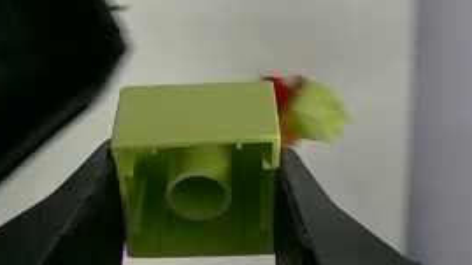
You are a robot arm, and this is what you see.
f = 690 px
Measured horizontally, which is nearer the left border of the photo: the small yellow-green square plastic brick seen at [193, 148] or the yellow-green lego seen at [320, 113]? the small yellow-green square plastic brick
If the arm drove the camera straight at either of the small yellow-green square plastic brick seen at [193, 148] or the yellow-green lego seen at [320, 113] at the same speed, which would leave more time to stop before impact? the yellow-green lego
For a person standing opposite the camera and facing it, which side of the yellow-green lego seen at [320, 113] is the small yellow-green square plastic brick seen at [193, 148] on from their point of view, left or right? right
